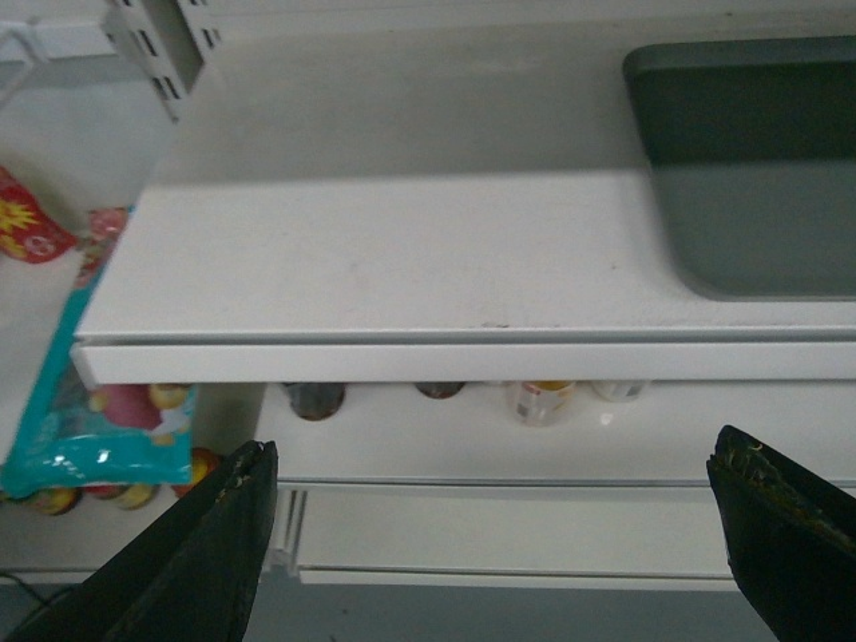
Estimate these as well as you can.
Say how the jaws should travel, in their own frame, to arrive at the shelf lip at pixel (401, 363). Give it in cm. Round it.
3 cm left, then 10 cm down, then 18 cm forward.
